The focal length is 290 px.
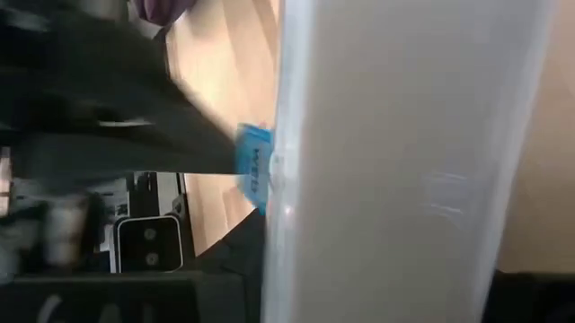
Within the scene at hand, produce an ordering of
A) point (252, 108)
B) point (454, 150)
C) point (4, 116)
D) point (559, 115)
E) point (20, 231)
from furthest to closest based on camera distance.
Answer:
point (252, 108) > point (20, 231) > point (4, 116) > point (559, 115) > point (454, 150)

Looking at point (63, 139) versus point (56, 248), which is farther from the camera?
point (56, 248)

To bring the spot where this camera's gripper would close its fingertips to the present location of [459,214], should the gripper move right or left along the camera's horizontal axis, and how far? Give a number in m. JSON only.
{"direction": "right", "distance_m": 0.021}

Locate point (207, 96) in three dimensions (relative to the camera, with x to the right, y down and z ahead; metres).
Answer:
(-0.061, -0.050, 0.217)

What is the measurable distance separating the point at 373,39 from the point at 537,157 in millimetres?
68

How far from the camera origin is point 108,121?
0.11 m

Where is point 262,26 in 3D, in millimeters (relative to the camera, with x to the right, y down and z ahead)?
(-15, -81, 173)

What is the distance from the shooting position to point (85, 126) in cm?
11.2

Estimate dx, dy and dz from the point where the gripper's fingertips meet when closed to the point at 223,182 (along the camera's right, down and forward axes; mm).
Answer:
(-55, -6, 87)

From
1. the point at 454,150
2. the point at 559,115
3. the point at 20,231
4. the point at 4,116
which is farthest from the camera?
the point at 20,231

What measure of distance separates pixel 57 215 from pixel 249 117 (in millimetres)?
111

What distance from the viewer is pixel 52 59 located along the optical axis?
103 mm

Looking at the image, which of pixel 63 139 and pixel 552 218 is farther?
pixel 63 139

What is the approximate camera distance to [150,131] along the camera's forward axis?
0.12 metres

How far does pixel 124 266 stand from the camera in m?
0.20

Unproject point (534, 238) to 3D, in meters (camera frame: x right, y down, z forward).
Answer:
(0.070, 0.021, 0.082)

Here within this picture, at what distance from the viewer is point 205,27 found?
0.728 ft

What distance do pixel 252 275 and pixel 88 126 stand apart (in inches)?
3.75

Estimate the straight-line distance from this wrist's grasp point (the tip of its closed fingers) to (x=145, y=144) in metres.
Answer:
0.07

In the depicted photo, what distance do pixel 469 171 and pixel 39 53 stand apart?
136 millimetres

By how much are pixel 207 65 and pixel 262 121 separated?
82mm

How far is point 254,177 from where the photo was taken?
114 millimetres

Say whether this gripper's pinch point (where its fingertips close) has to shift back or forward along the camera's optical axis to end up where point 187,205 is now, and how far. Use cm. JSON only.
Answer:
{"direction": "forward", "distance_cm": 12.5}

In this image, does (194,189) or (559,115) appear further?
(194,189)

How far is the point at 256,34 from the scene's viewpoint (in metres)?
0.18

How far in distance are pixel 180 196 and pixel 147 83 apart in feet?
0.46

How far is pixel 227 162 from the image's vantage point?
0.404ft
